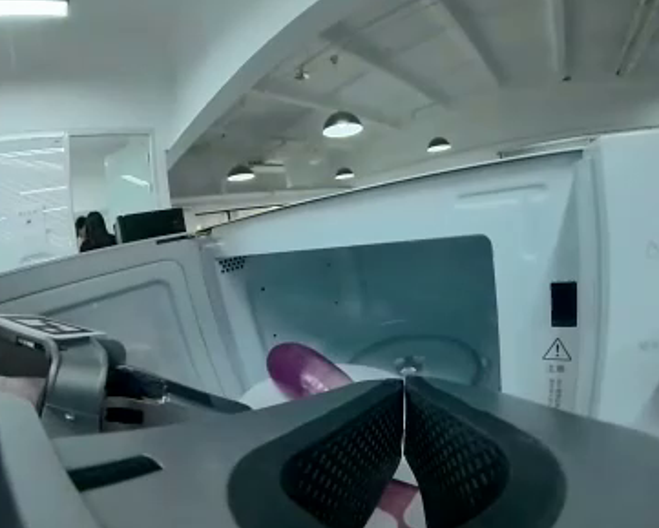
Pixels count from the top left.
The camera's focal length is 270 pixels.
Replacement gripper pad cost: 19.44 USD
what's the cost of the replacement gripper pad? 19.44 USD
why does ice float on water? Ice is less dense than liquid water because its molecules sit in a more open structure.
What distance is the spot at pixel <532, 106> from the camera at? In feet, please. Roughly 11.2 ft.
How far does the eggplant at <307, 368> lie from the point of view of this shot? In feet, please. Roughly 0.8 ft.
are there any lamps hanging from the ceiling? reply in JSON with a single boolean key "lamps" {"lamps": true}
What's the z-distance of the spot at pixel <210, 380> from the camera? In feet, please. Roughly 1.0 ft.
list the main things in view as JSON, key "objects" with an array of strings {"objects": ["gripper jaws", "white microwave", "purple eggplant-like object", "white plate", "dome ceiling lamps", "person with dark hair", "warning label"]}
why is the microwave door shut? It isn't shut, it's open.
